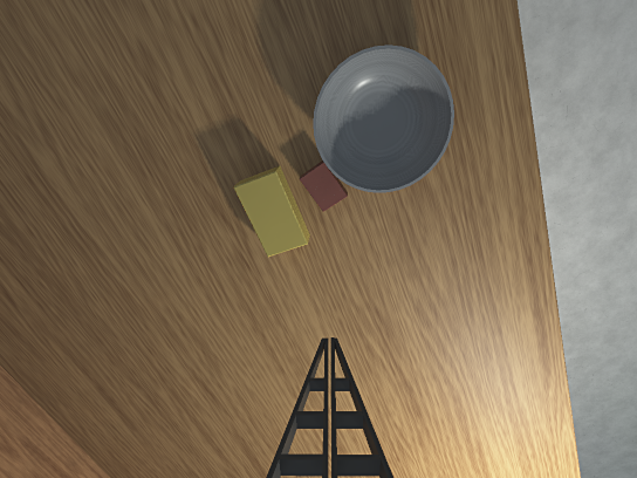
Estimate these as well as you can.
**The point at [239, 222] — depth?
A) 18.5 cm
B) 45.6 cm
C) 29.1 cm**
B)

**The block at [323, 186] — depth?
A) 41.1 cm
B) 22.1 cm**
A)

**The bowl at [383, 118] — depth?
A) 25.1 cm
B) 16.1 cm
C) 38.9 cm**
C)

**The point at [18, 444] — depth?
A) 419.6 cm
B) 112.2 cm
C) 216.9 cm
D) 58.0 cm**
D)

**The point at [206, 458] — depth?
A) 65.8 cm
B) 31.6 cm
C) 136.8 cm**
A)

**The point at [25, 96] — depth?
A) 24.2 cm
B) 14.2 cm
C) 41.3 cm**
C)

